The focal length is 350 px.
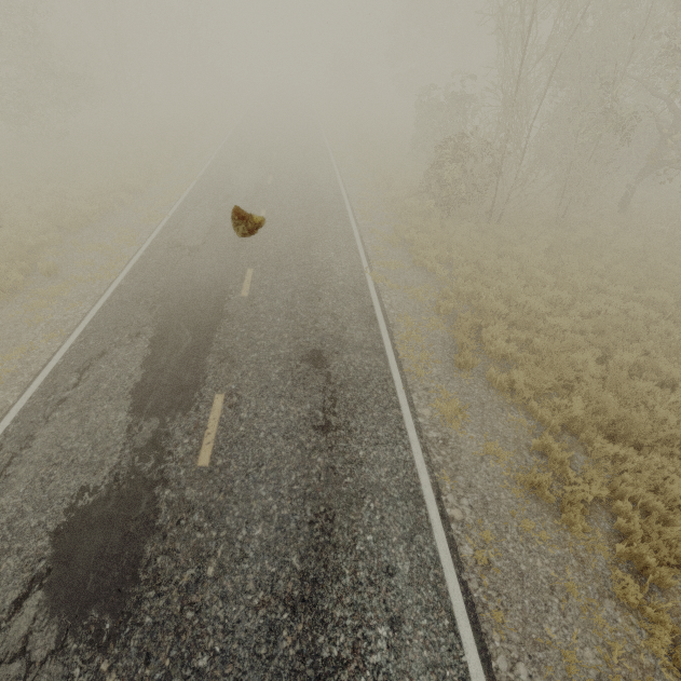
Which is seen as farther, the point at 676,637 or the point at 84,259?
the point at 84,259

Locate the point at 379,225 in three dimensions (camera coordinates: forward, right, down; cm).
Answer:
(1451, 163, -486)

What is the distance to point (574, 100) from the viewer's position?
17184mm

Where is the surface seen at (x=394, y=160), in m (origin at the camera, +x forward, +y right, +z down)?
(21.63, 3.38, -11.30)

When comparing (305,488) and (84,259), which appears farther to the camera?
(84,259)

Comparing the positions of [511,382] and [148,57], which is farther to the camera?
[148,57]

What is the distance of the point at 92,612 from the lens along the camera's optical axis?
4.10 metres

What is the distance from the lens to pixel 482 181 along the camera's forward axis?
13.8 meters

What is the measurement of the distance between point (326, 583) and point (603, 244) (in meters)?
15.7

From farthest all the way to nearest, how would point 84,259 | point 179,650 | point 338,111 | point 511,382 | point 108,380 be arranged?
point 338,111 → point 84,259 → point 511,382 → point 108,380 → point 179,650

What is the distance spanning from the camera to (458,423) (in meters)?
6.70

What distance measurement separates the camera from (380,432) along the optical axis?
21.0 feet

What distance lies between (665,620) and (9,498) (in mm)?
9217

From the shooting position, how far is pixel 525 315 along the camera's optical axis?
9436 millimetres

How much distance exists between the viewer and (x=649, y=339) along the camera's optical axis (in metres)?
9.33

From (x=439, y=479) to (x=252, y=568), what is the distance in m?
3.23

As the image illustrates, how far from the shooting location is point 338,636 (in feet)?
13.5

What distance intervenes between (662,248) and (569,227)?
3.44 meters

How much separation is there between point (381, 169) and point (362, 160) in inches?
100

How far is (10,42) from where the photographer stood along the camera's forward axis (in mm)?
16029

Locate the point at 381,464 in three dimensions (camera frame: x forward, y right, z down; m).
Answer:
(5.88, 0.70, 2.11)

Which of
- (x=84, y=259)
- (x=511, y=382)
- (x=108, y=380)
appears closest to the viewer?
(x=108, y=380)

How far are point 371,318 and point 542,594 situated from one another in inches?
246
